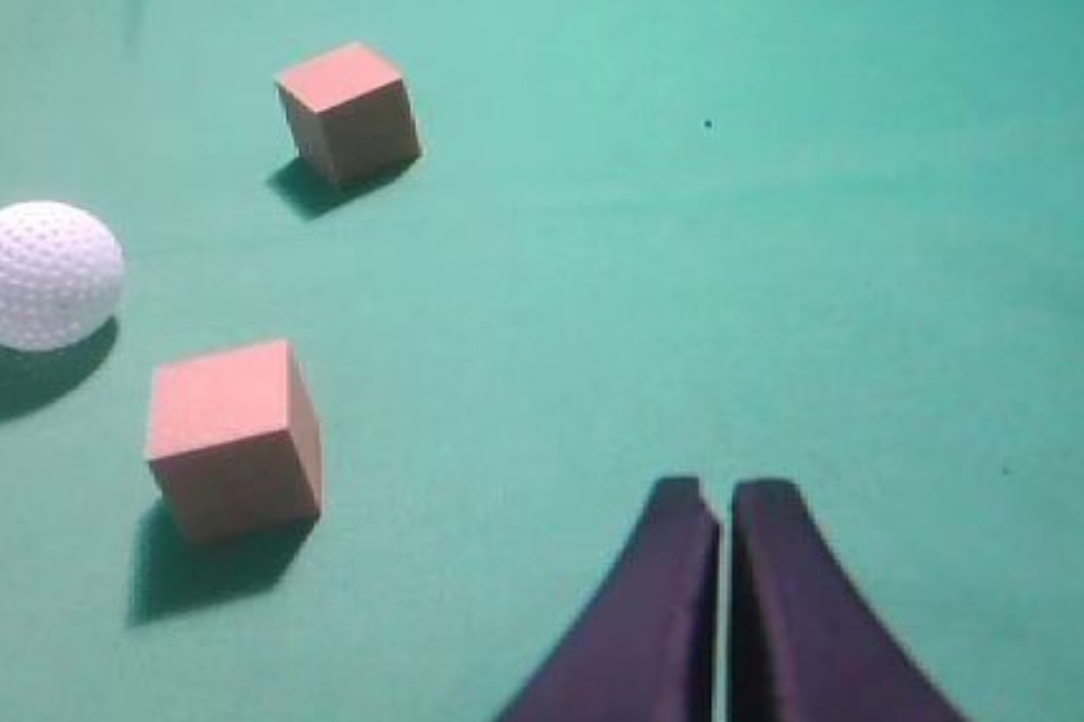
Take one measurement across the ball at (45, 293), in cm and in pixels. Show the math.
True size ≈ 4.0 cm
Opposite edges: (27, 201), (56, 347)
Apparent size = √((56 − 27)² + (347 − 201)²) = 149 px
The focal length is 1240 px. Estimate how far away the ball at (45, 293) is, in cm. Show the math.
Distance from the camera = focal length × true size ÷ apparent size = 1240 × 4.0 ÷ 149 = 33.3 cm
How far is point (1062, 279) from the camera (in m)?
0.339
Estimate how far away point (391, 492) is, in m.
0.296
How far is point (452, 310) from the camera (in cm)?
34.6
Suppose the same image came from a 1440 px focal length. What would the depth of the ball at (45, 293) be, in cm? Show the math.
Distance from the camera = focal length × true size ÷ apparent size = 1440 × 4.0 ÷ 149 = 38.7 cm
